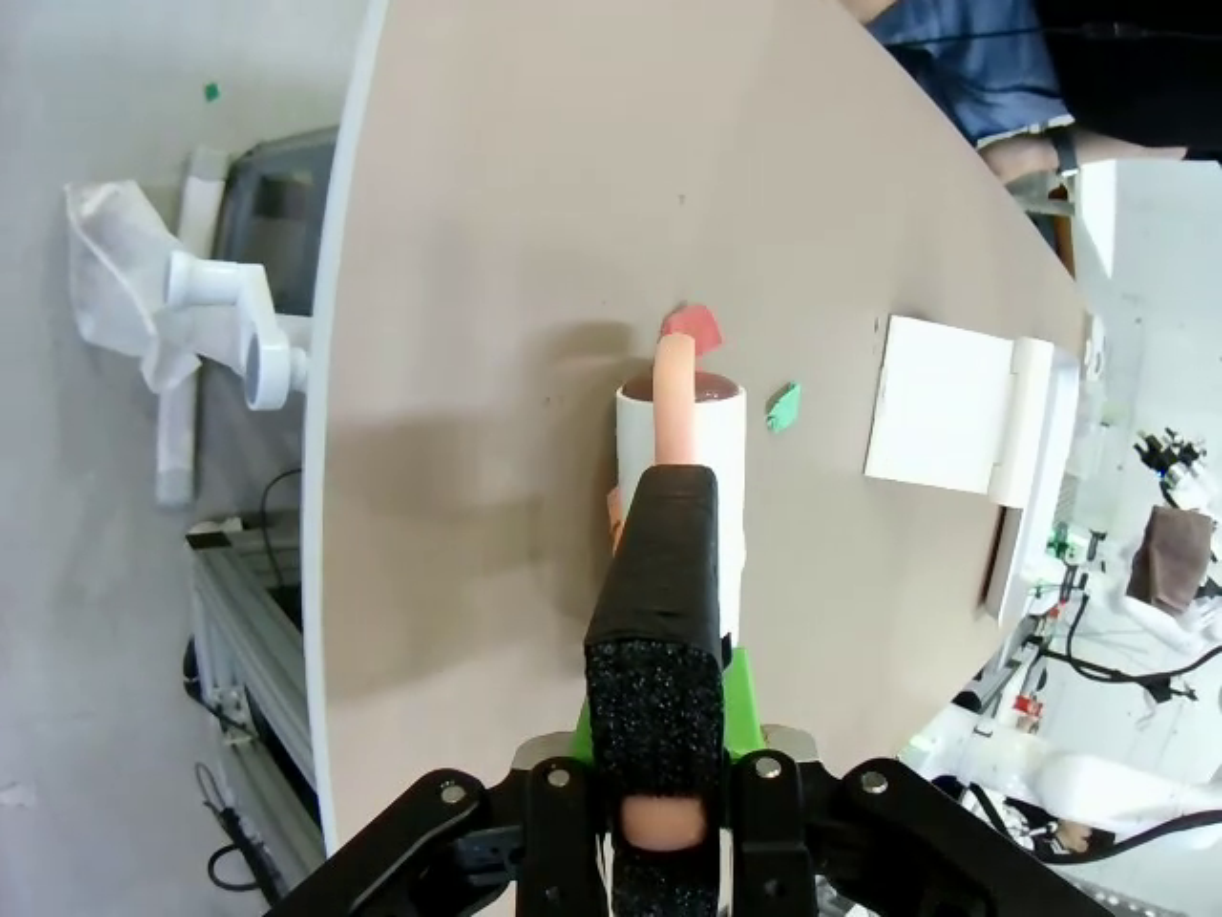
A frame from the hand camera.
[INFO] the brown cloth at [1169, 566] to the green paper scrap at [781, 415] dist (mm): 921
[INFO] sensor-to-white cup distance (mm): 213
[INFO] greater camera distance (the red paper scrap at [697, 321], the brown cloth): brown cloth
